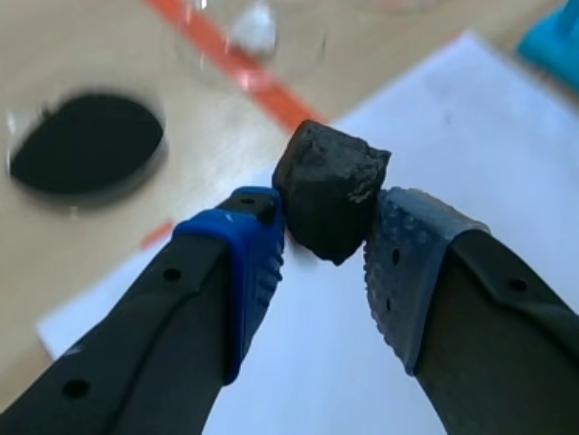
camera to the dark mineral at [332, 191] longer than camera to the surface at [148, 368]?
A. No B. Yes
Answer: B
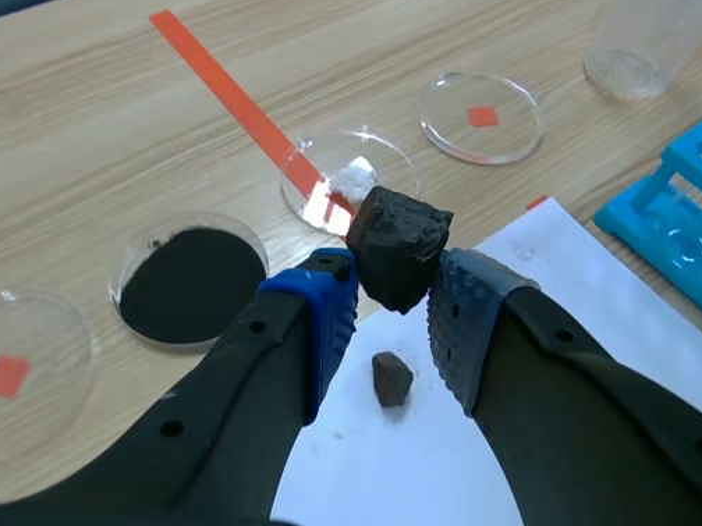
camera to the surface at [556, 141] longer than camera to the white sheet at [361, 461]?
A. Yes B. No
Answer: A
